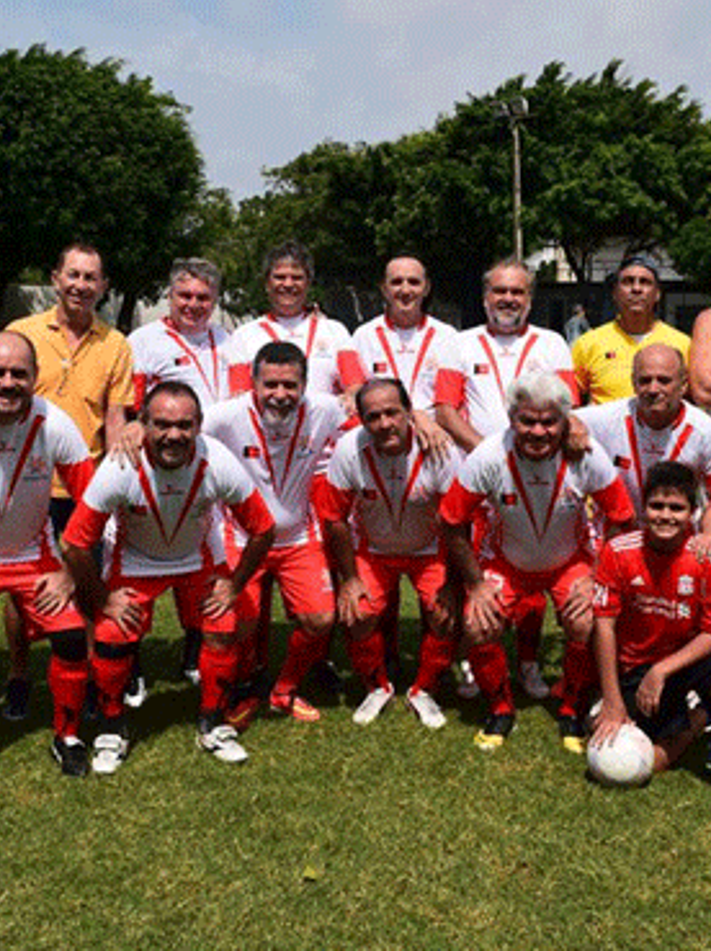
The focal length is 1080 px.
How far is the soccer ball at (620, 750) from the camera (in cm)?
461.7
